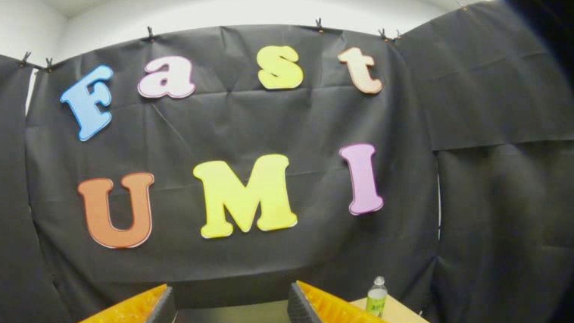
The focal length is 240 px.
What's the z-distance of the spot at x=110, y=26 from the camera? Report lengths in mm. 816 millimetres.
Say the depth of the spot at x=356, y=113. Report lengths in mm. 1027 millimetres.
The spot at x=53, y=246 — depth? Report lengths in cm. 53.3 centimetres.
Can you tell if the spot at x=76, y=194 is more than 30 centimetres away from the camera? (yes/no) Yes.
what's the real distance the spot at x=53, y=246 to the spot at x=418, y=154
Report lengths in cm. 161.6 centimetres.
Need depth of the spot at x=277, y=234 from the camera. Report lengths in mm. 819 millimetres.
